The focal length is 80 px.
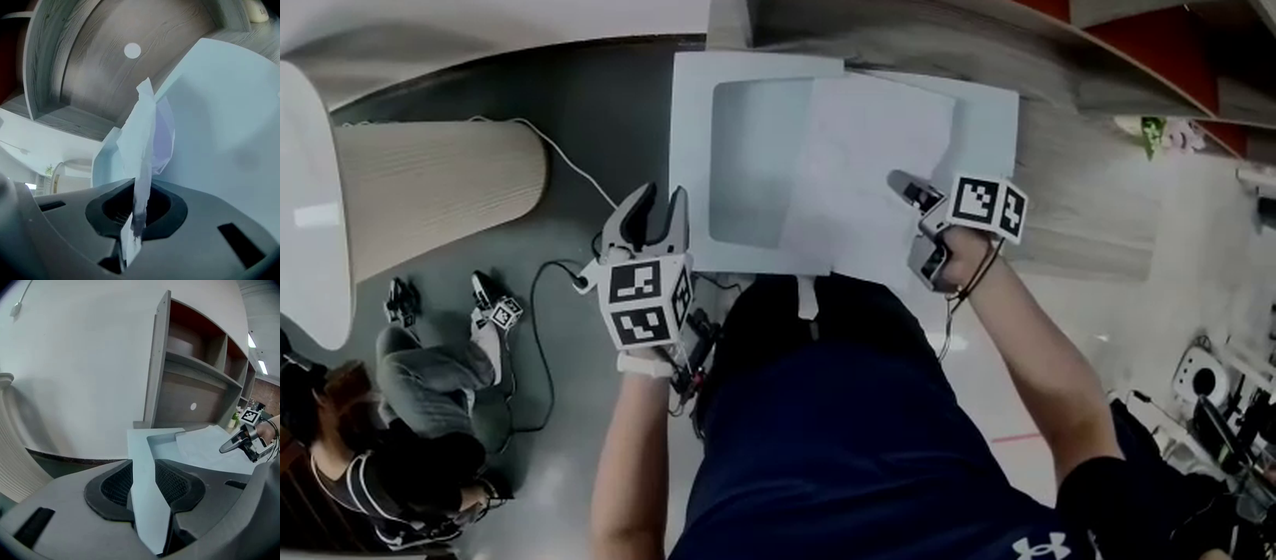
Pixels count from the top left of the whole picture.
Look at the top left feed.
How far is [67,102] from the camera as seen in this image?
260 mm

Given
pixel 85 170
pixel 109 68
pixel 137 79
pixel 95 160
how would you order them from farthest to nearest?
pixel 85 170 > pixel 95 160 > pixel 137 79 > pixel 109 68

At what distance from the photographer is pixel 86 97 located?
0.874 feet

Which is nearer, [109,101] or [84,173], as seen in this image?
[109,101]

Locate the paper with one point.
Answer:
(142,137)

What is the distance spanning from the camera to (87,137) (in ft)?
0.959

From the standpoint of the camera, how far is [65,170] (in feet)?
3.604

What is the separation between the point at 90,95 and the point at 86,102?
3.8cm

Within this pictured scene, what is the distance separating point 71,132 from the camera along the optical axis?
25.3cm

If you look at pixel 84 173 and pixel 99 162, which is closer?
pixel 99 162

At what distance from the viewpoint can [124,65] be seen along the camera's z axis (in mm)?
201

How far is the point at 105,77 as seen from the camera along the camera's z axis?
222 millimetres

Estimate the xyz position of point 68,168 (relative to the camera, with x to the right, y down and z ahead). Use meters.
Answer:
(-1.140, 0.452, 1.031)

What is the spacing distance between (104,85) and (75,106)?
0.170 meters

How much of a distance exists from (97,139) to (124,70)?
0.889 ft

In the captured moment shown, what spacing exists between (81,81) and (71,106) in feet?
0.428

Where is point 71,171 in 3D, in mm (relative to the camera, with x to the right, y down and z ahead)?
(-1198, 545, 1153)

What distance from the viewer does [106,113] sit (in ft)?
1.162
